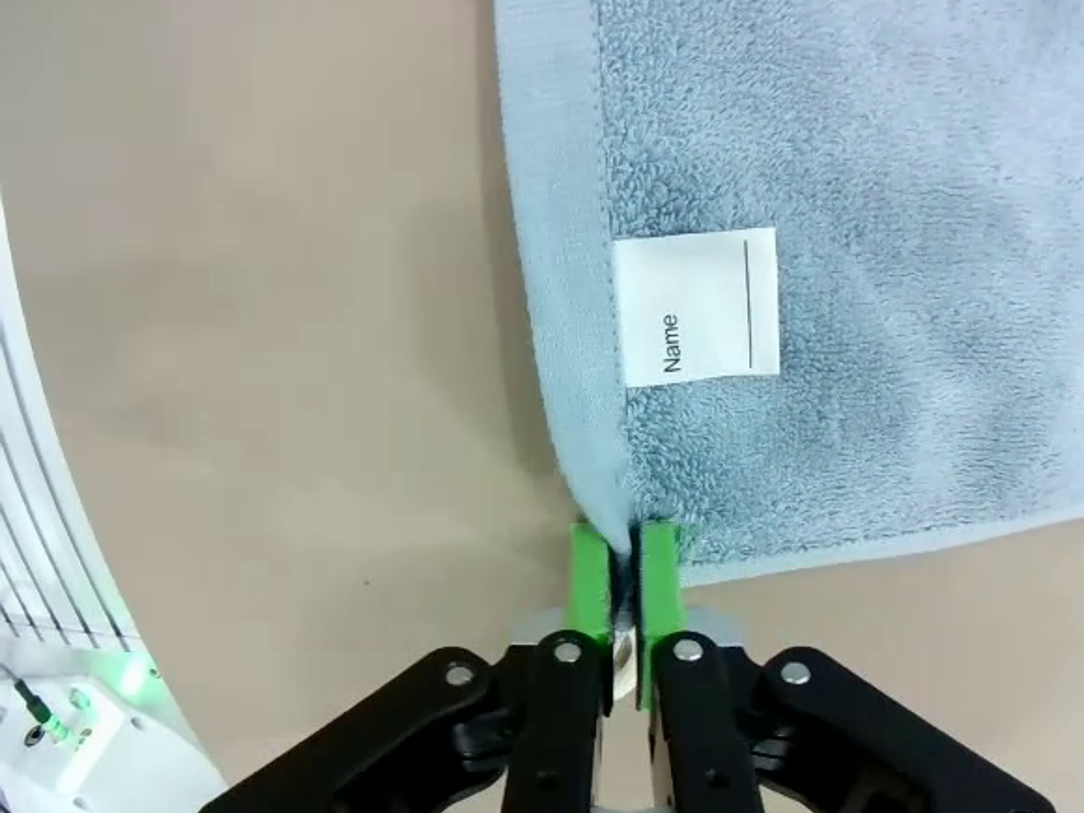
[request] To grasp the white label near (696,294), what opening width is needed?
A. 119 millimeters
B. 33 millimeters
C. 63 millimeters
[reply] B
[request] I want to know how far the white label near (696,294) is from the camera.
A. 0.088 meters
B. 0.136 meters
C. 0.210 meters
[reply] B
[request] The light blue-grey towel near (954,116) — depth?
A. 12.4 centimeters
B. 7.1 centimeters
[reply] A
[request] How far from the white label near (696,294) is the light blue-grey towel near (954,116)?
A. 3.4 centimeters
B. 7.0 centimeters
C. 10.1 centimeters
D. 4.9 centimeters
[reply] B
